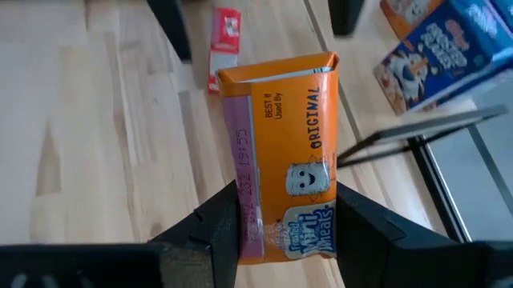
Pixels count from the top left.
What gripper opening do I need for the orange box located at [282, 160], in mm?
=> Just about 32 mm.
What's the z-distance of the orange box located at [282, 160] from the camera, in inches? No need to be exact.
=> The orange box located at [282, 160] sits about 3 in away.
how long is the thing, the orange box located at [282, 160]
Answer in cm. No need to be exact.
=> 7 cm or so.
